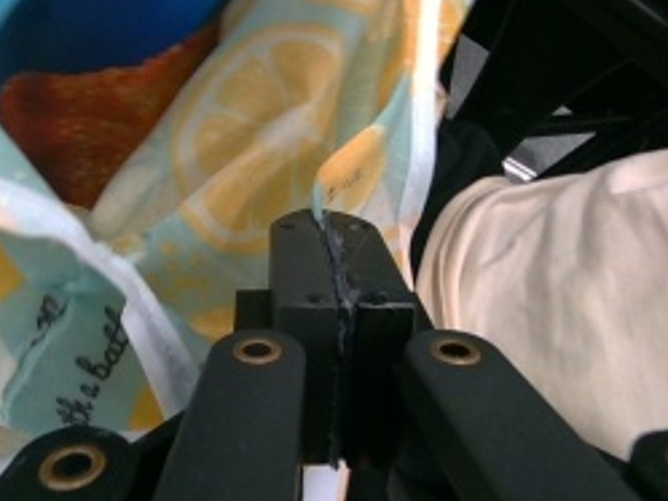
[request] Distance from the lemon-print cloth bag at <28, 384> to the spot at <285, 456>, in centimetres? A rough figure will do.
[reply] 8 cm
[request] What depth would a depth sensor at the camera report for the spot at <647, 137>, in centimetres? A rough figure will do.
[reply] 141 cm
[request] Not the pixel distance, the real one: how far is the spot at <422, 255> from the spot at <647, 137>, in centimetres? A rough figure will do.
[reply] 129 cm
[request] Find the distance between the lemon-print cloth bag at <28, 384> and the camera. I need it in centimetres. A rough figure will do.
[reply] 12 cm
